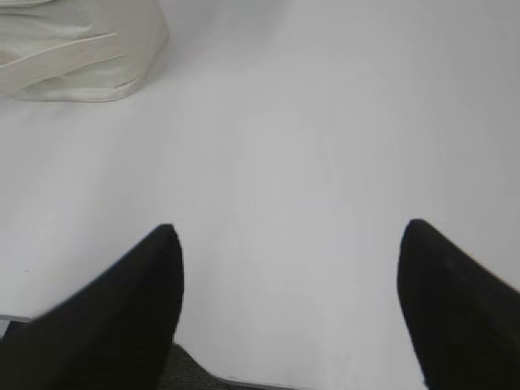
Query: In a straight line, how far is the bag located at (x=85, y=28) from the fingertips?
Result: approx 35.4 cm
